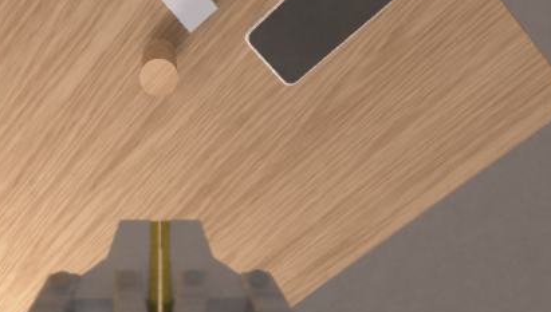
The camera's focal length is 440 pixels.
10 in — is the spot at (172, 137) closer than that to the camera?
(A) Yes
(B) No
B
From where this photo was taken, how far away is the cylinder at pixel (158, 67)?
(A) 27 in
(B) 13 in
B
I want to know how far the spot at (73, 10) is from the camera.
(A) 31 in
(B) 21 in
(C) 46 in
(D) 14 in
D
Distance of the spot at (515, 135) from the lens?
(A) 12 in
(B) 7 in
(C) 4 in
(D) 21 in
D
